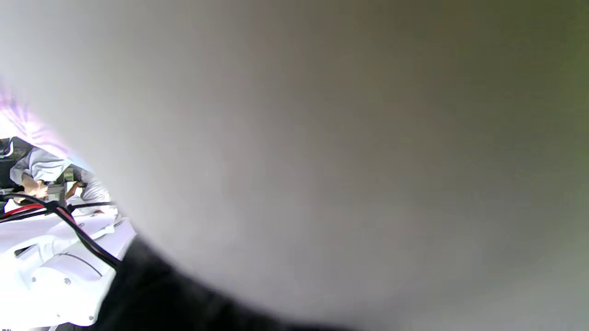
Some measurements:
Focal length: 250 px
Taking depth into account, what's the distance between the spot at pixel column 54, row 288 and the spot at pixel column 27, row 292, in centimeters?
~2.4 centimeters
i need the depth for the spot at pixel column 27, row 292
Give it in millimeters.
~230 millimeters
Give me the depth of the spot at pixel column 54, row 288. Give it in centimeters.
~23.2 centimeters
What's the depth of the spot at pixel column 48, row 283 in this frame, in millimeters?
~232 millimeters
